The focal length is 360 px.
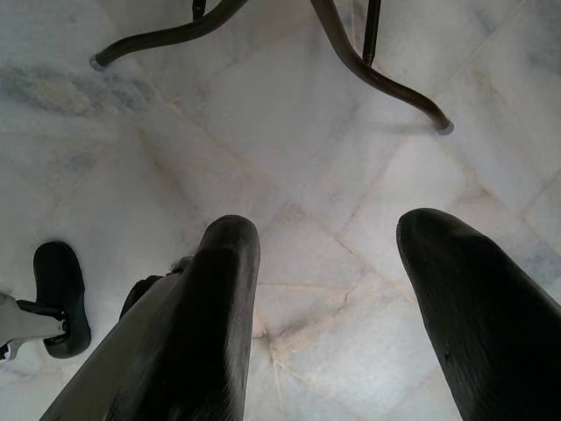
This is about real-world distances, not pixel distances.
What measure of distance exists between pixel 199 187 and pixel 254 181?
0.098 meters

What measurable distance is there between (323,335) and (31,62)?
2.290 ft

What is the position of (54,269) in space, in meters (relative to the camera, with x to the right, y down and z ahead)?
(-0.375, 0.101, 0.567)

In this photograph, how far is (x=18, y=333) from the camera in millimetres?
462

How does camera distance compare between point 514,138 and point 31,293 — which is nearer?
point 31,293

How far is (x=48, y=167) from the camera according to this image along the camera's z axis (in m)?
0.596

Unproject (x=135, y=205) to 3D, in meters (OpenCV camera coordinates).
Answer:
(-0.261, -0.003, 0.613)

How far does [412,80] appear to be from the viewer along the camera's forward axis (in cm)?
65.5

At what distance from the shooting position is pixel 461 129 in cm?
66.9

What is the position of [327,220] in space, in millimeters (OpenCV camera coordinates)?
(79, 24, 647)

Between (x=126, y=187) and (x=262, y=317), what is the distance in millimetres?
334

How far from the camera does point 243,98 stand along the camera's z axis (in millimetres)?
625

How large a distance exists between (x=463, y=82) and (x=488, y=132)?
107 mm

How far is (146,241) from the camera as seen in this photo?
61.7 centimetres

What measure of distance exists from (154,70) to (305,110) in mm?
273

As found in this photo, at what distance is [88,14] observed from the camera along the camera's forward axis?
0.595 metres

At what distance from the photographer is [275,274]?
0.641m

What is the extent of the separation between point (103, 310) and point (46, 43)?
18.38 inches

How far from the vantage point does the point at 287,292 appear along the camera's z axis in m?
0.644

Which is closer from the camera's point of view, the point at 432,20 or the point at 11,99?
the point at 11,99
